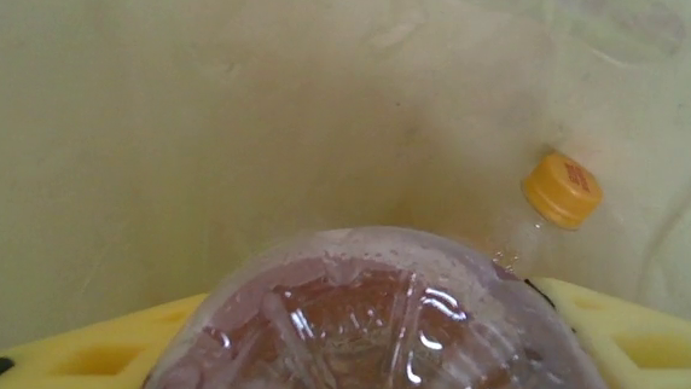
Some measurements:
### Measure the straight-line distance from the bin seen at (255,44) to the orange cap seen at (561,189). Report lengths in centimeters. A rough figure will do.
15

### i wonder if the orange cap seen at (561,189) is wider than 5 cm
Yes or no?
no

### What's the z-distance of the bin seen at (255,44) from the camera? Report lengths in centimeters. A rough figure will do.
14

